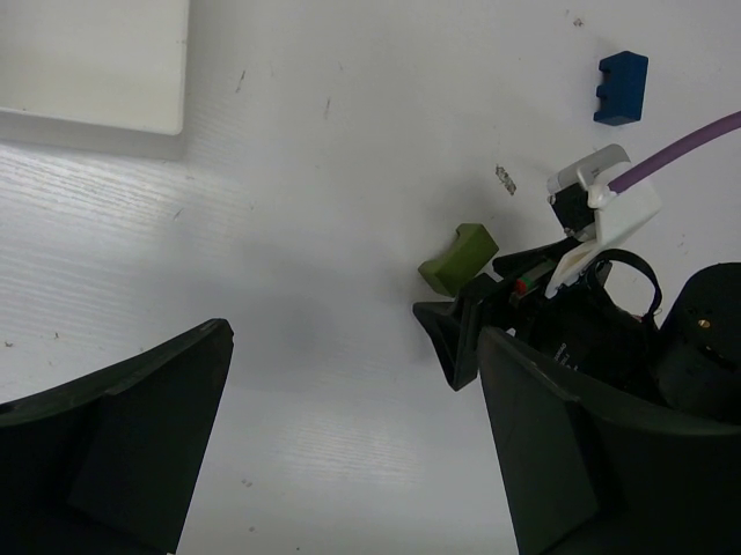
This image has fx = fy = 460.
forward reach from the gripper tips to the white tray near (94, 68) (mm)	199
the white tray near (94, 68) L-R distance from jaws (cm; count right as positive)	-16.9
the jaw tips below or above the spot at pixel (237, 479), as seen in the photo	above
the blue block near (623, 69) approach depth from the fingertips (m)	0.337
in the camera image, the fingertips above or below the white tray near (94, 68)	below
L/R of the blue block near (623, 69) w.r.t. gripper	right
